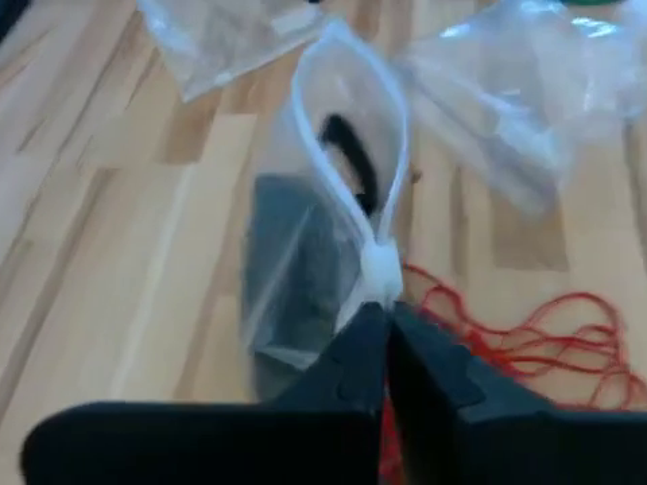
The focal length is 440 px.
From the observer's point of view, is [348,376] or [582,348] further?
[582,348]

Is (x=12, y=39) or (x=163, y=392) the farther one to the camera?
(x=12, y=39)

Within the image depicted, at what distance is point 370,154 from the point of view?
0.574 feet

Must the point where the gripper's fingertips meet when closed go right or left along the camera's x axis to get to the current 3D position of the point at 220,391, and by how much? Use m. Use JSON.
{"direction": "left", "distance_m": 0.075}

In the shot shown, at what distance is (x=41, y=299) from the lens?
31.0cm

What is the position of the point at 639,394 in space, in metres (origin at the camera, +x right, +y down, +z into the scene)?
(0.163, 0.078, 0.214)

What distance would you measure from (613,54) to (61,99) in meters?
0.478

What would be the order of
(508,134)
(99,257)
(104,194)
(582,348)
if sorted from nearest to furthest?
(582,348) → (508,134) → (99,257) → (104,194)

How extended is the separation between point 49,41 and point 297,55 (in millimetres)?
278

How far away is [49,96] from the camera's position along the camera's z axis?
0.422m

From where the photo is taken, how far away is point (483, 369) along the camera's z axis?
0.220ft

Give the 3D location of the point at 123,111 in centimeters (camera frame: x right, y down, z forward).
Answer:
(-17.7, -11.7, 39.5)

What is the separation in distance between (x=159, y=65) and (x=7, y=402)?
1.004 feet

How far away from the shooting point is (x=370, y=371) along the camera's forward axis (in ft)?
0.221

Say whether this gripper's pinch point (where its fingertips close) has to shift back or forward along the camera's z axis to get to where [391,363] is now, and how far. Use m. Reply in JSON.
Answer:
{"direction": "back", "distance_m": 0.019}

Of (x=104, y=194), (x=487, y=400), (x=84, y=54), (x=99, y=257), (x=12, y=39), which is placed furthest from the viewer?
(x=12, y=39)

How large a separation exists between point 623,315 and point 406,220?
0.451 ft

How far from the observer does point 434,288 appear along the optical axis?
262mm

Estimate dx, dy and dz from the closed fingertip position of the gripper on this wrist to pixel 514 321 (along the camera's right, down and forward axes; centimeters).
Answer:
(9.4, 2.5, 13.5)

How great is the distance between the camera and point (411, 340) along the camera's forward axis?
80 millimetres

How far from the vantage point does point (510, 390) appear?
0.199ft

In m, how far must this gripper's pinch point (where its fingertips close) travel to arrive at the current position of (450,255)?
0.176

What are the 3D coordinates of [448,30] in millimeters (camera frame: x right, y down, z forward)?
(110, -186, 376)

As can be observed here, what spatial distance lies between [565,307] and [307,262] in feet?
0.566

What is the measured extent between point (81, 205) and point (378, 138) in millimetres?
271

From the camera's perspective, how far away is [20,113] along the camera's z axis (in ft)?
1.366

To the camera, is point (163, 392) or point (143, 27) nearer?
point (163, 392)
